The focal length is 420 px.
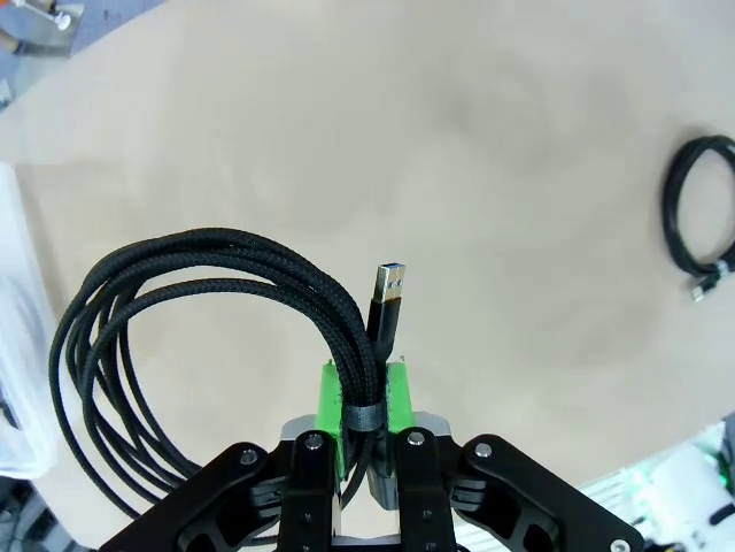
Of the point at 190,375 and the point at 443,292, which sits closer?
the point at 443,292

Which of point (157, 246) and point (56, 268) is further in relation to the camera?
point (56, 268)

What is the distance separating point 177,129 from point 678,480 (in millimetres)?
864

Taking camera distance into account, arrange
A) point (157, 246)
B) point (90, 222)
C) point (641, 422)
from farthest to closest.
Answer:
point (641, 422) > point (90, 222) > point (157, 246)

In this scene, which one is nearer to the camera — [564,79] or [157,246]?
[157,246]

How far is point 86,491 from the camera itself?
430 mm

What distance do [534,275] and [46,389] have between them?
0.473m

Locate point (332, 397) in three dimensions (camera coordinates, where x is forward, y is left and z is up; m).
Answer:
(0.129, 0.010, -0.036)

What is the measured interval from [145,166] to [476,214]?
0.962ft

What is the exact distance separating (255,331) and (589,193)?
1.057ft

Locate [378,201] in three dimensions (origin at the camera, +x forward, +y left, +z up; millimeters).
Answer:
(333, -11, 66)

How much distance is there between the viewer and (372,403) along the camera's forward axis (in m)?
0.138

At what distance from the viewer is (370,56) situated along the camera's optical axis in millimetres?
304

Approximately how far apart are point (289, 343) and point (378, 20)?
28.9 centimetres

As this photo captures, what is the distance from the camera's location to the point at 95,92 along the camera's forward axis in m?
0.311

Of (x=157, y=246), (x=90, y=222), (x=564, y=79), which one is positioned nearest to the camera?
(x=157, y=246)

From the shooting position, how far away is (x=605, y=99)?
0.303 meters

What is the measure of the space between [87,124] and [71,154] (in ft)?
0.114

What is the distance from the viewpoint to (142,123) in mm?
320

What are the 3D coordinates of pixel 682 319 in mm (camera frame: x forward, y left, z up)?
(350, -337, -38)

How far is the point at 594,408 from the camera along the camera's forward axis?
37.5 centimetres

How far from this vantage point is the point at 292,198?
334 mm

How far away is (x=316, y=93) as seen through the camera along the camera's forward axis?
0.313m
